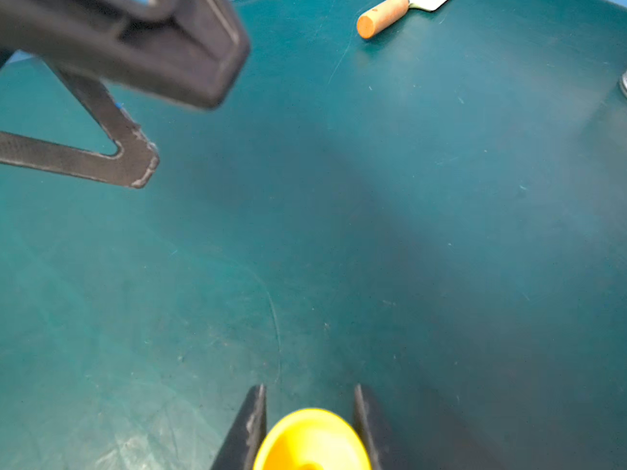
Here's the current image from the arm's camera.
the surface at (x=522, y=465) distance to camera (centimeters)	14.7
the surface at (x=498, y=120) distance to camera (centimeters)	27.0
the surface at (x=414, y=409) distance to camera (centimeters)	15.7
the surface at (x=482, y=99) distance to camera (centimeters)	28.4
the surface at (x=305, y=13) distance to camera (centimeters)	36.4
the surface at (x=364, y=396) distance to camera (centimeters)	9.9
